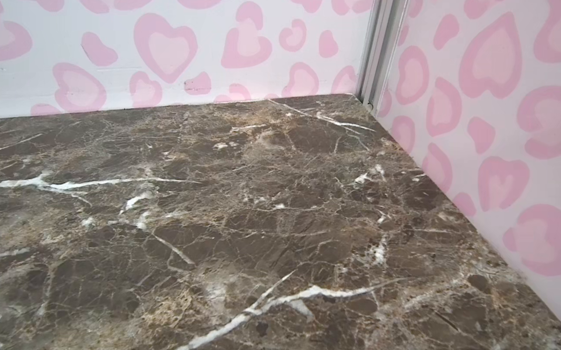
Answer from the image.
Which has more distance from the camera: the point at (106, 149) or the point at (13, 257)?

The point at (106, 149).

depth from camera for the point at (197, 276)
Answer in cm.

21.3 cm.

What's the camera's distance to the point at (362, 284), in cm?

21.2 cm.

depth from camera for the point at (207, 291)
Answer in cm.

20.3 cm.

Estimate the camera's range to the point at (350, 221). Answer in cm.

25.9 cm.

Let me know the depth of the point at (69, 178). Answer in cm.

28.7 cm.

